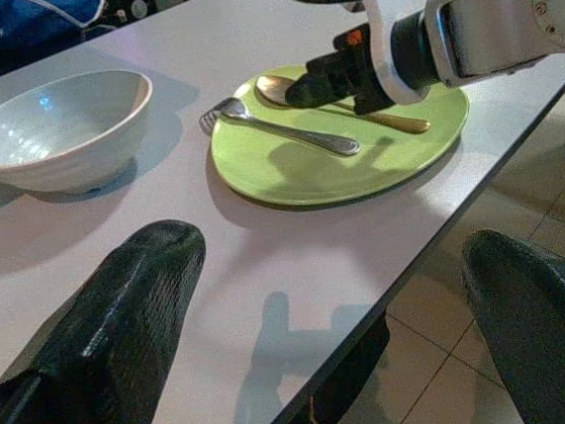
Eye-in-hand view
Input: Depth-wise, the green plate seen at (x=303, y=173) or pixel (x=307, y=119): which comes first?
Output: green plate seen at (x=303, y=173)
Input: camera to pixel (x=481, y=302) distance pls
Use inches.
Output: 3.6
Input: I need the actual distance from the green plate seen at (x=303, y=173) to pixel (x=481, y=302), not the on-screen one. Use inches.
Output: 9.5
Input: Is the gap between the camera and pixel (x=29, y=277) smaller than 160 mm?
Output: no
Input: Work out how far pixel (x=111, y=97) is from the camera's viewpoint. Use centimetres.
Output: 39.9
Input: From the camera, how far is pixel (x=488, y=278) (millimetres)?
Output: 88
